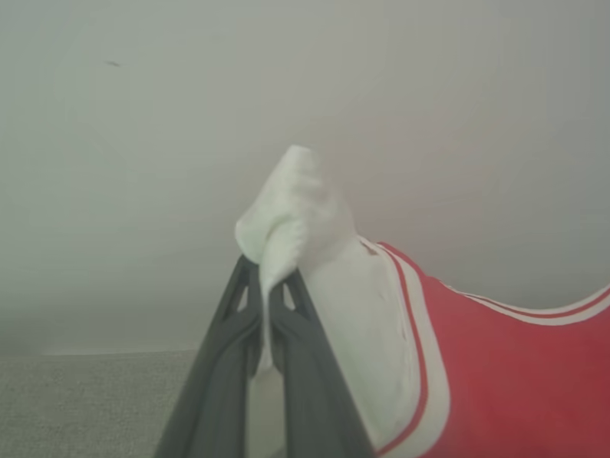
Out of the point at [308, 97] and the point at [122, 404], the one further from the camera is the point at [308, 97].
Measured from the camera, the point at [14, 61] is 0.27 m away.
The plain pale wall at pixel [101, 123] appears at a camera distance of 0.30 m.
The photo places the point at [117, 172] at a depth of 0.32 m.
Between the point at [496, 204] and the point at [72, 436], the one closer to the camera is the point at [72, 436].
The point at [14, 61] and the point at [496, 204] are 0.45 m apart.
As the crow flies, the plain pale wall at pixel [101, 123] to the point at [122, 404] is 0.22 m.
